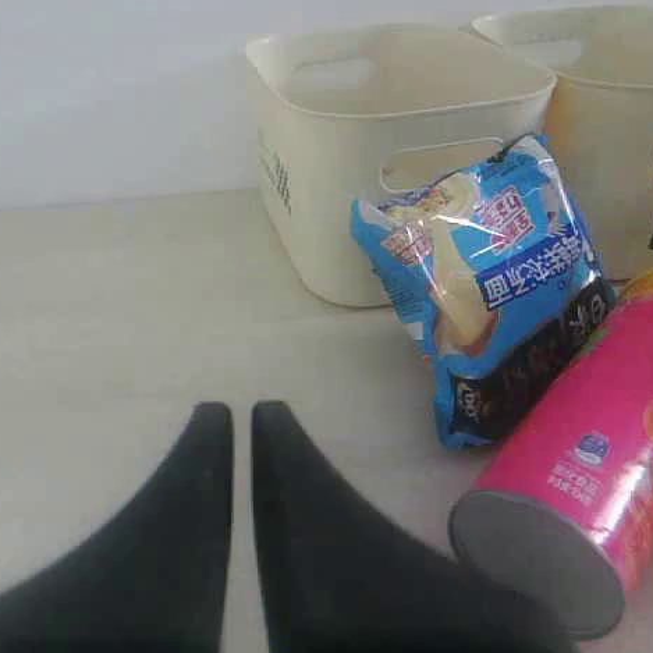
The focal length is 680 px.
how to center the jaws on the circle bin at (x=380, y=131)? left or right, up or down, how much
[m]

0.077 m right and 0.019 m up

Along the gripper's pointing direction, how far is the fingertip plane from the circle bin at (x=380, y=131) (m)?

~0.303 m

